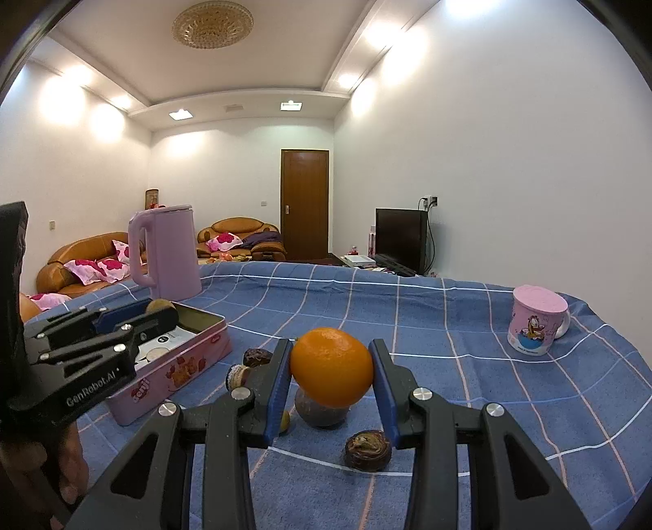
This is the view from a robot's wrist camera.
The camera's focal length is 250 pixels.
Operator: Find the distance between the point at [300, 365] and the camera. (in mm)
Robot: 103 millimetres
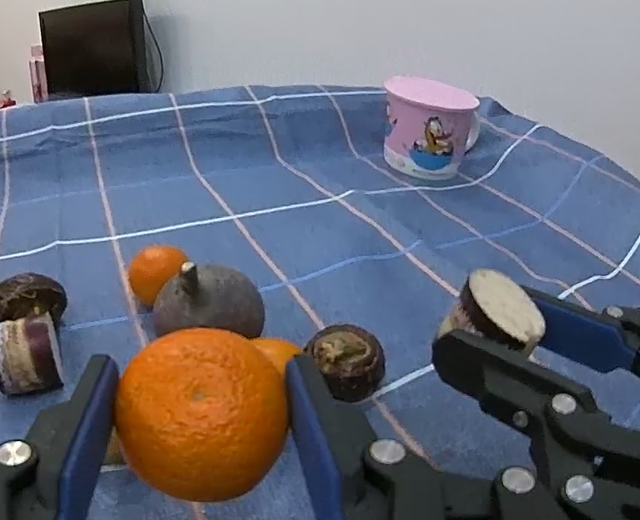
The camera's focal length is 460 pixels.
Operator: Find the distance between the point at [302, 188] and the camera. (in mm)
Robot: 389 millimetres
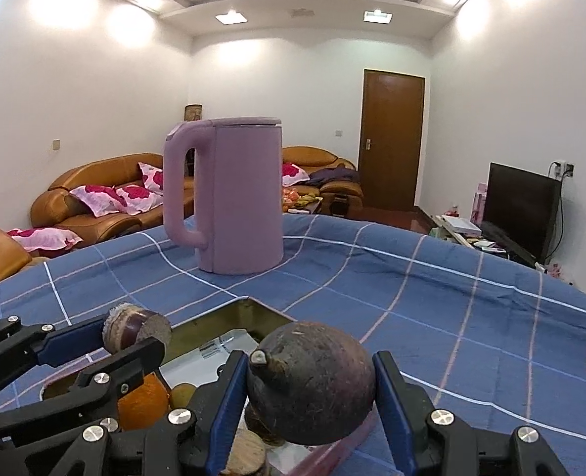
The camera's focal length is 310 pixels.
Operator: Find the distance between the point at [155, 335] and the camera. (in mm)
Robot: 147 millimetres
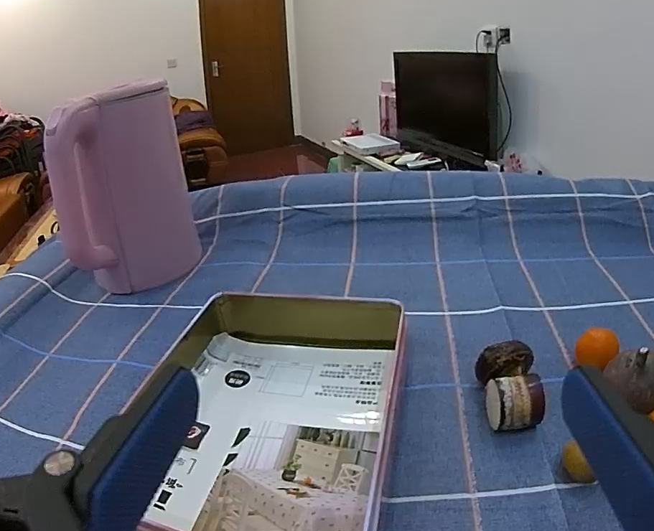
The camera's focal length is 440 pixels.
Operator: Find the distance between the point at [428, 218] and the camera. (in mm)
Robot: 485 millimetres
